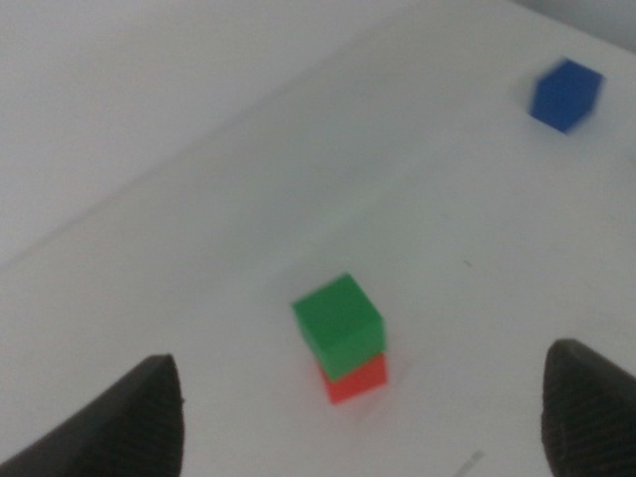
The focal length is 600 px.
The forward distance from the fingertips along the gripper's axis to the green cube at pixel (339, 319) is 292 mm.
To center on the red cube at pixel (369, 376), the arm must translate right.
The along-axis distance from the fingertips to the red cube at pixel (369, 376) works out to 323 mm.
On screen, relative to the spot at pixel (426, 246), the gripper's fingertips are lower.
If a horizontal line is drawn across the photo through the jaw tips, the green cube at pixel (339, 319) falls above it.
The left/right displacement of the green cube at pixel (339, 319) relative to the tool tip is 9 mm to the left.
